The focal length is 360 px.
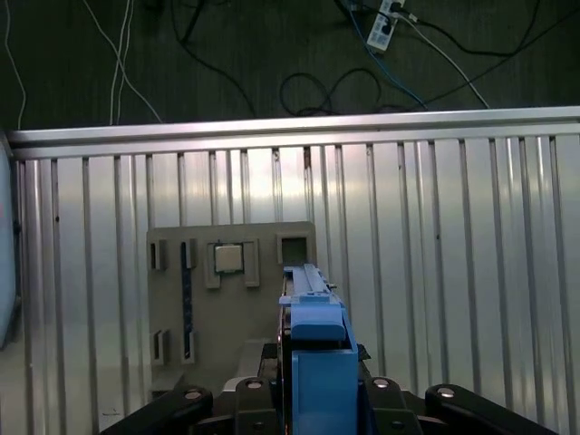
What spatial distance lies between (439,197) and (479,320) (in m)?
0.164

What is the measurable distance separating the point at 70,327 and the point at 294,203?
12.58 inches

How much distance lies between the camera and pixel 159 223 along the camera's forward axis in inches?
17.73

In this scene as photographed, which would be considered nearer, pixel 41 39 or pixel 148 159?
pixel 148 159

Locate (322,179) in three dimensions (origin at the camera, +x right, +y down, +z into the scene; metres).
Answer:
(0.044, -0.053, 0.457)

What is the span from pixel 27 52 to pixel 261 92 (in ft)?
2.875

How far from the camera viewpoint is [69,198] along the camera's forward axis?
449 millimetres

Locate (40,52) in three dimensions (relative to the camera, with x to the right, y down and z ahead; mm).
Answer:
(-912, -624, 1310)

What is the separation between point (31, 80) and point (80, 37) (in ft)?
0.781

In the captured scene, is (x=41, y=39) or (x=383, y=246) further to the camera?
(x=41, y=39)

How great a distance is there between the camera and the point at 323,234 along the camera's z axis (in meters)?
0.454

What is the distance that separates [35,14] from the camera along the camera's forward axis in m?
1.313

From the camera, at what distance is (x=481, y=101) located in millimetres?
1321

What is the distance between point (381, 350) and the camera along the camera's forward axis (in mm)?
451

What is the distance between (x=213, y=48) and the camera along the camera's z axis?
1.306 metres

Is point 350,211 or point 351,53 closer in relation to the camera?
point 350,211

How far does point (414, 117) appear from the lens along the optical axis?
0.457 metres

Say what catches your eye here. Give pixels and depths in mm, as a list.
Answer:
- disk [317, 353]: 114 mm
